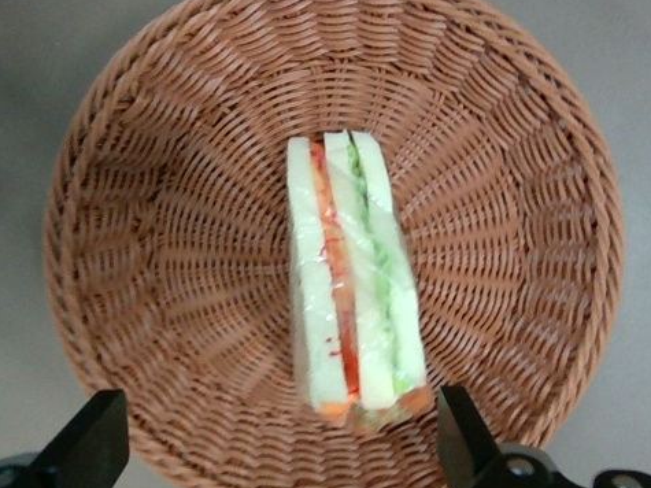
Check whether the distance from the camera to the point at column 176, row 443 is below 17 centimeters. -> No
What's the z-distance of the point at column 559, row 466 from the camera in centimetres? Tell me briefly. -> Depth: 34.3 centimeters.
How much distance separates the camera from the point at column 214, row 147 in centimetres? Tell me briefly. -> Approximately 30.2 centimeters.
